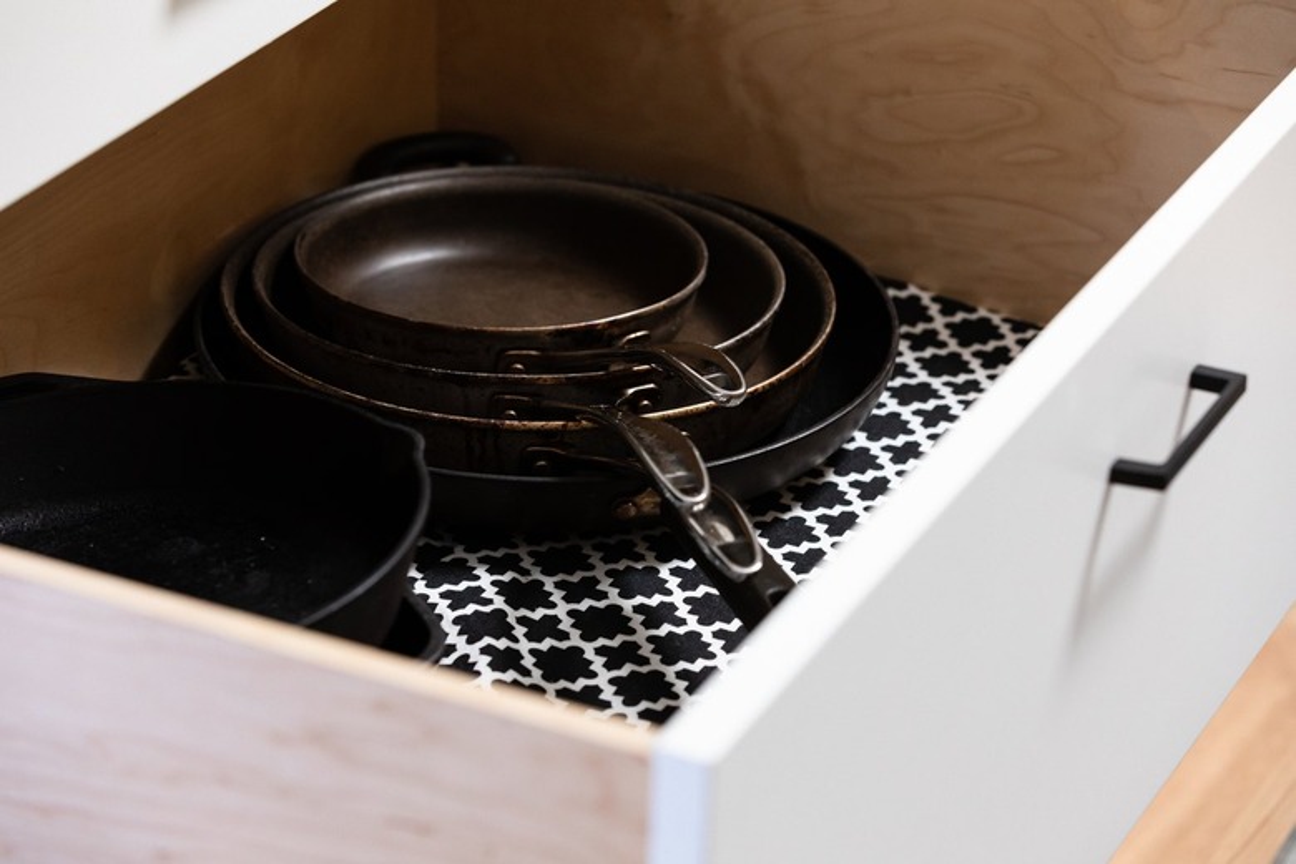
[request] What's the depth of the pan handle @ 713,542 in this frame?
[reply] 1.18 metres.
[request] The point at 1104,42 and the large frying pan @ 549,417: distance?
[reply] 0.42 metres.
[request] distance camera the shallow skillet @ 628,489
[reply] 1.30 metres.
[request] Tell me the distance from the viewpoint to the large frying pan @ 549,417.
[reply] 1.31 metres.
[request] Is it more than 3 metres from the camera to the point at 1104,42? (yes/no)
[reply] No.
[request] Who is nearer to the camera, the small frying pan @ 494,270 or the point at 1001,602?
[reply] The point at 1001,602.
